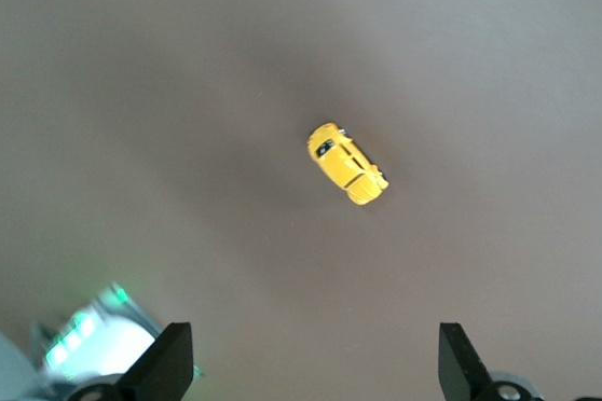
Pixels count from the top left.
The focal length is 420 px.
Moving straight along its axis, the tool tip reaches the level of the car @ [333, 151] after 310 millimetres.
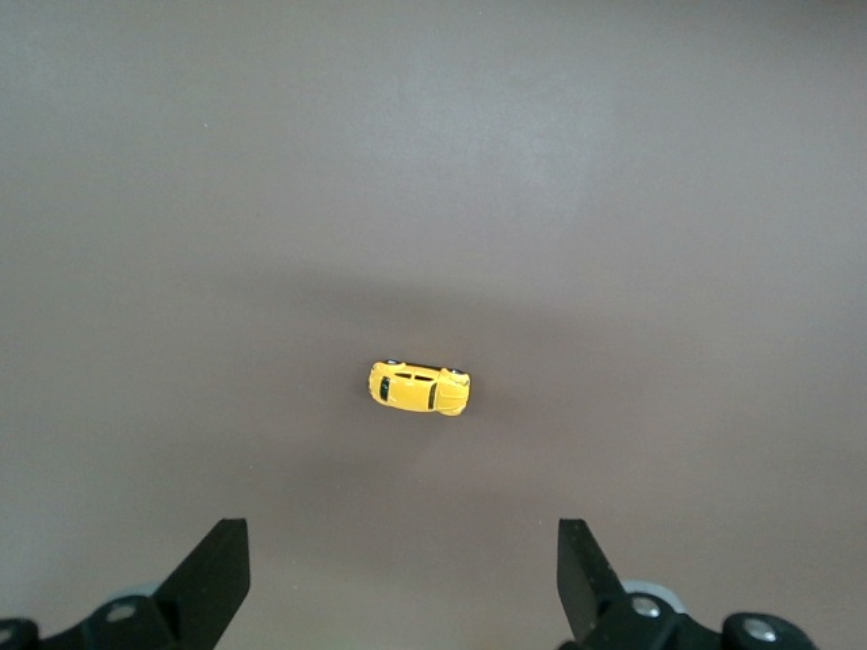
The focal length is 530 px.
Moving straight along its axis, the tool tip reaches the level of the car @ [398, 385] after 370 millimetres.
